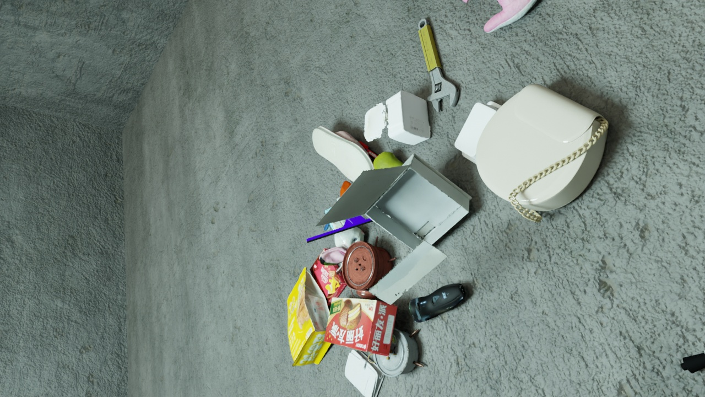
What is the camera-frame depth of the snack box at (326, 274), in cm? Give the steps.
Opposite edges: (328, 248), (328, 302)
Physical size parallel to the image plane ≈ 14.8 cm
Apparent size = 302 - 248 = 54 px
Focal length ≈ 510 px
Depth = focal length × physical size / apparent size = 510 × 14.8 / 54 = 139.8 cm
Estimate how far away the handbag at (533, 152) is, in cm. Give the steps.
Opposite edges: (591, 109), (516, 210)
Physical size parallel to the image plane ≈ 22.8 cm
Apparent size = √((591 - 516)² + (210 - 109)²) = 126 px
Depth = focal length × physical size / apparent size = 510 × 22.8 / 126 = 92.3 cm
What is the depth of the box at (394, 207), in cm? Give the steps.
Opposite edges: (326, 211), (469, 210)
Physical size parallel to the image plane ≈ 28.4 cm
Apparent size = √((469 - 326)² + (211 - 210)²) = 143 px
Depth = focal length × physical size / apparent size = 510 × 28.4 / 143 = 101.3 cm
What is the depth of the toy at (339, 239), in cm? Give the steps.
Opposite edges: (320, 258), (360, 229)
Physical size parallel to the image plane ≈ 12.9 cm
Apparent size = √((360 - 320)² + (258 - 229)²) = 49 px
Depth = focal length × physical size / apparent size = 510 × 12.9 / 49 = 134.3 cm
